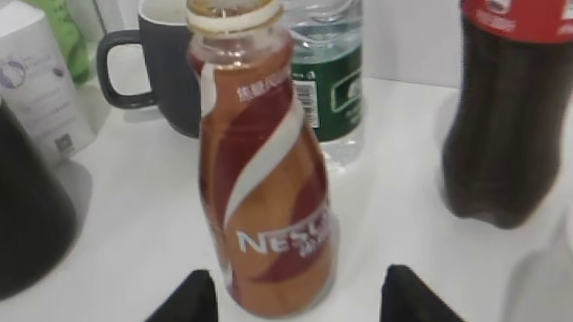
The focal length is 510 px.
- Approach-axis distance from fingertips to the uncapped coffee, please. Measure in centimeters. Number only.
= 7.8
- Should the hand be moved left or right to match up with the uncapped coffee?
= left
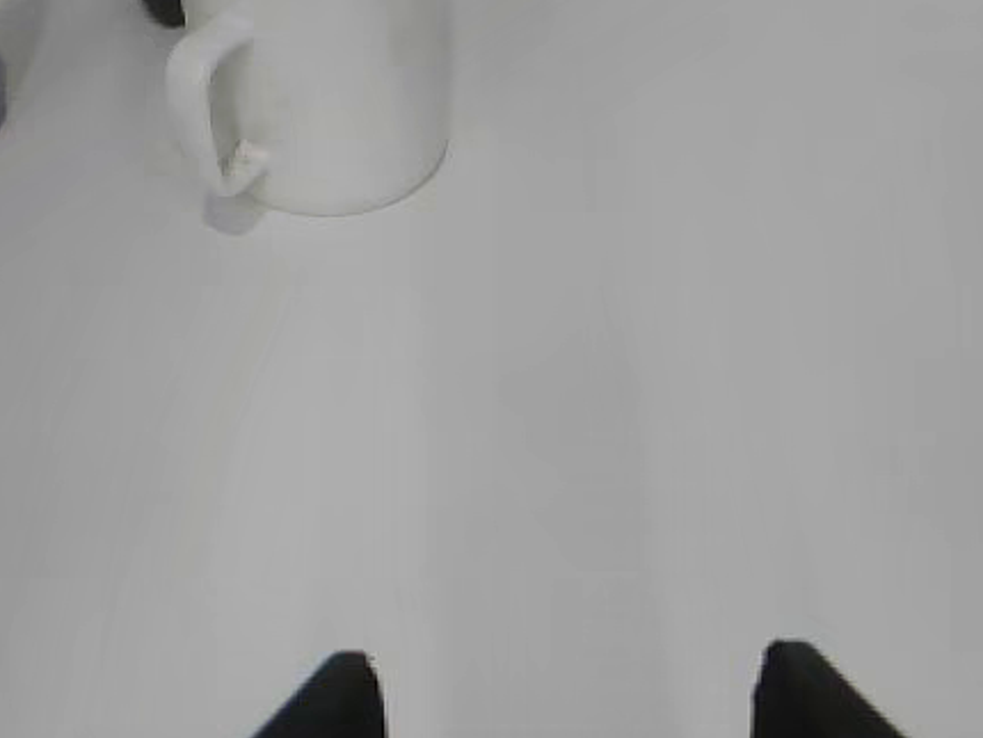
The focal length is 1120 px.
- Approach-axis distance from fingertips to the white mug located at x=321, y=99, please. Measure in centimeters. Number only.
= 30.3
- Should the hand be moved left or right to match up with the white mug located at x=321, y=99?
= left
